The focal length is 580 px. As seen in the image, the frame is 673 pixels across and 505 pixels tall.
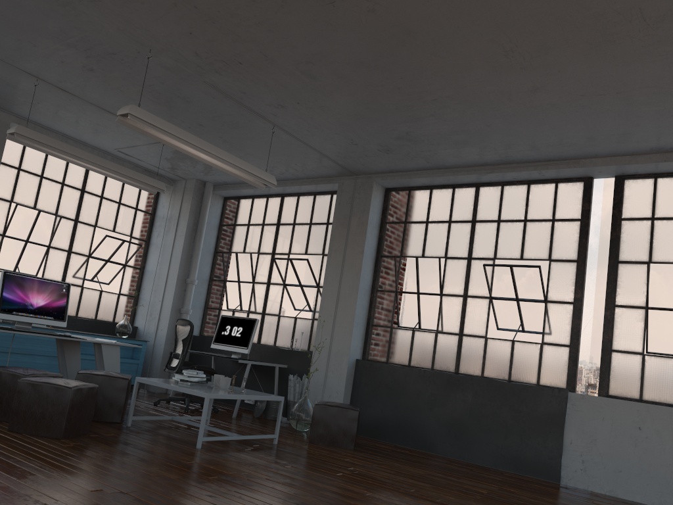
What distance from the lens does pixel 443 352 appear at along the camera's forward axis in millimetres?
6806

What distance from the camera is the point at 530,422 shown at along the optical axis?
19.5ft

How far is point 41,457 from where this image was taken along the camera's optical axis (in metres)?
3.70

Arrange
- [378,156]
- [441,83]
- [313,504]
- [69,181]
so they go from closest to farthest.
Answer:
[313,504], [441,83], [378,156], [69,181]

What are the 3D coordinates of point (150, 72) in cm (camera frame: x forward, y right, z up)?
(548, -175, 185)

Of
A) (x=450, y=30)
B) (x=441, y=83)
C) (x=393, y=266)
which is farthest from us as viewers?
(x=393, y=266)

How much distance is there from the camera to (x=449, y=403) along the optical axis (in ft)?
21.2

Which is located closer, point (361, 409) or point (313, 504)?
point (313, 504)

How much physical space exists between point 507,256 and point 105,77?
4.64 meters

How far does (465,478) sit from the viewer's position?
205 inches

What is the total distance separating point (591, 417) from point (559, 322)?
101 cm

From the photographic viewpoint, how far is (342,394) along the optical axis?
7.09 metres

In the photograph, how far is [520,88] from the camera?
4765 mm

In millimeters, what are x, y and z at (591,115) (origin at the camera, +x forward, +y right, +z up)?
(5049, 2207, 1328)

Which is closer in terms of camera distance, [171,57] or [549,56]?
[549,56]

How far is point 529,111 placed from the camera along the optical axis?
5.14 m

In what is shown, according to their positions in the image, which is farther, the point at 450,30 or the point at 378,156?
the point at 378,156

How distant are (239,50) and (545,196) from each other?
369cm

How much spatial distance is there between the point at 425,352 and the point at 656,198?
2.95 metres

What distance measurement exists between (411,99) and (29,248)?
18.3 ft

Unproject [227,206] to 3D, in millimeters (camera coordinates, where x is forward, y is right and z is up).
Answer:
(9440, -1762, 1014)

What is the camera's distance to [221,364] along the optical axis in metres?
8.57

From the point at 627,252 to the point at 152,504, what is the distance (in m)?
5.03
